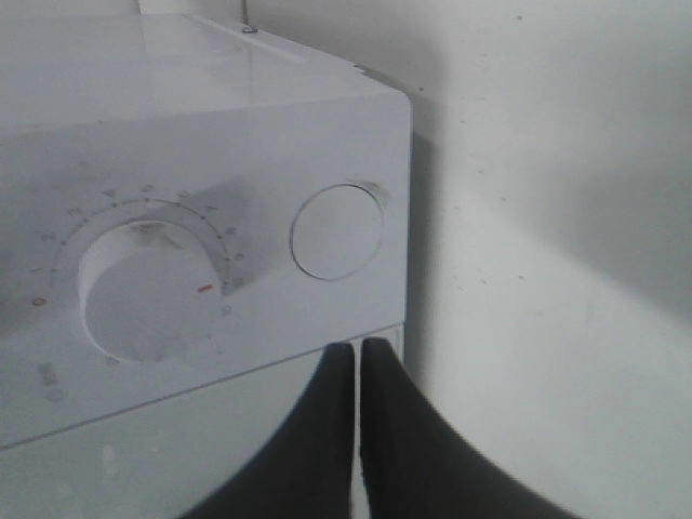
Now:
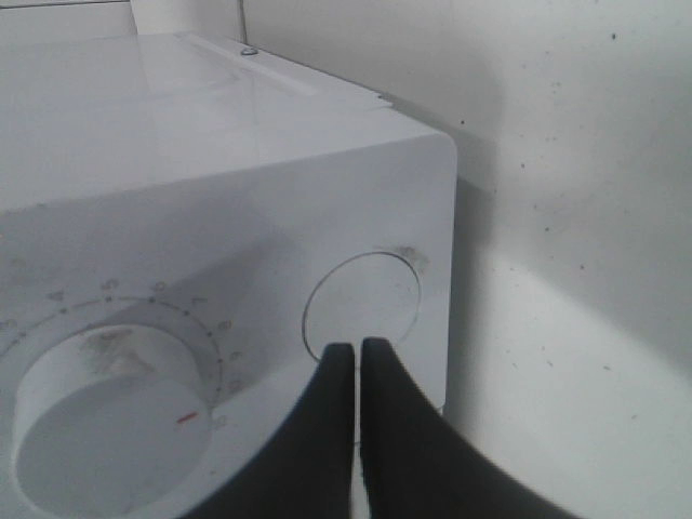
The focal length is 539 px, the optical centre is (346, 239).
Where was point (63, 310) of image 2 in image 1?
[114, 205]
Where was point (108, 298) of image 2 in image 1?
[146, 199]
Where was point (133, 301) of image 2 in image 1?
[164, 203]
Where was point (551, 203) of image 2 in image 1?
[482, 149]
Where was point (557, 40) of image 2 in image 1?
[485, 23]
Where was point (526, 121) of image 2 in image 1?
[465, 87]
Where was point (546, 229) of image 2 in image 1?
[479, 170]
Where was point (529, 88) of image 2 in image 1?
[467, 61]
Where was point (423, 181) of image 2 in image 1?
[385, 129]
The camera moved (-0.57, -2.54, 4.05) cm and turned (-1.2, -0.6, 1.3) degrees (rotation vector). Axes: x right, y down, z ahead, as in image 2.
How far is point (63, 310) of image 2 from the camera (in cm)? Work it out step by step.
Same point in image 1: (114, 205)
Lens distortion: small
Corrected for the turn = (114, 205) rotated by (1.2, 0.6, -1.3) degrees = (119, 199)
Parallax in y = 199 - 310 = -111 px
Pixels from centre = 199 - 239 = -40 px
Depth = (focal length * move down - pixels from centre * move ahead) / parallax = (539 * (-2.54) - (-40) * 4.05) / (-111) = (-1369.06 - (-162)) / (-111) = -1207.06 / (-111) = 10.9 cm
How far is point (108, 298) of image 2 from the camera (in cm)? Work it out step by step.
Same point in image 1: (146, 199)
Lens distortion: small
Corrected for the turn = (146, 199) rotated by (1.2, 0.6, -1.3) degrees = (151, 192)
Parallax in y = 192 - 298 = -106 px
Pixels from centre = 192 - 239 = -47 px
Depth = (focal length * move down - pixels from centre * move ahead) / parallax = (539 * (-2.54) - (-47) * 4.05) / (-106) = (-1369.06 - (-190.35)) / (-106) = -1178.71 / (-106) = 11.1 cm
